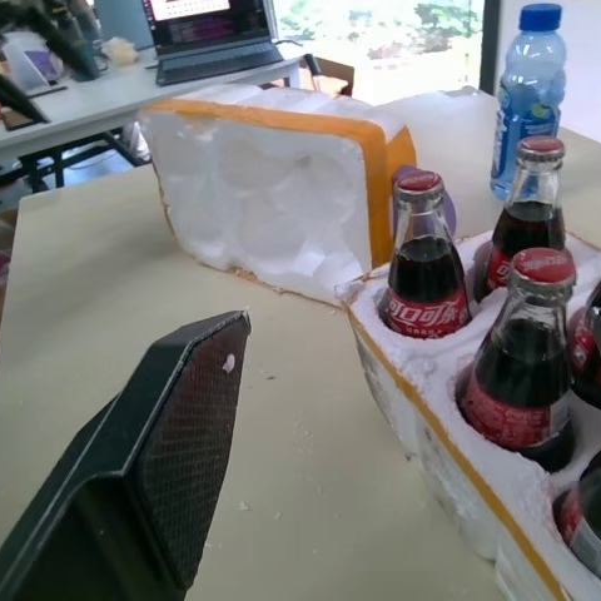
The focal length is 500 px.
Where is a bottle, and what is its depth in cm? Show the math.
Pixel: (532, 82)
Edges: (497, 99), (560, 104)
Apparent size = √((560 − 497)² + (104 − 99)²) = 63 px
True size ≈ 6.8 cm
Distance = focal length × true size ÷ apparent size = 500 × 6.8 ÷ 63 = 54.0 cm
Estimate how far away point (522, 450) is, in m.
0.249
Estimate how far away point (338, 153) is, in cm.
37.3
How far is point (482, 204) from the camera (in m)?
0.604
